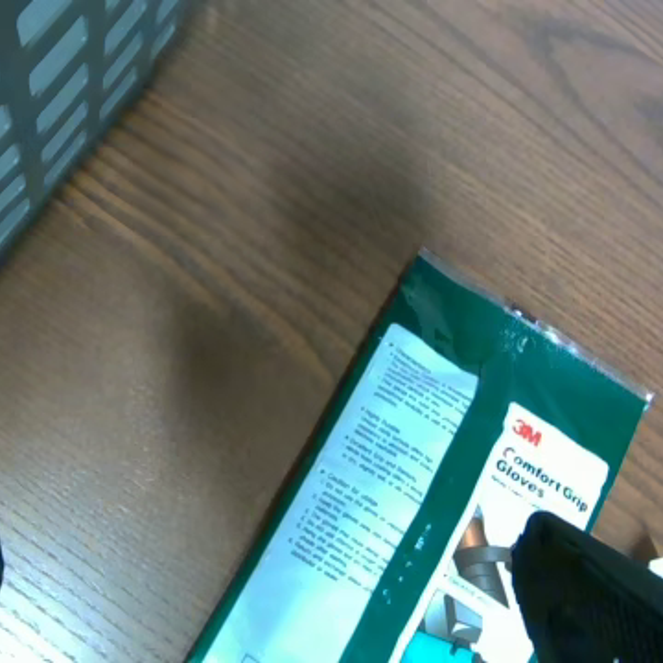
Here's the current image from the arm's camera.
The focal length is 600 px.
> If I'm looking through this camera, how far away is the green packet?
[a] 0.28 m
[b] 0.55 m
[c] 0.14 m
a
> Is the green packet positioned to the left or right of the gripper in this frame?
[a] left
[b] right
b
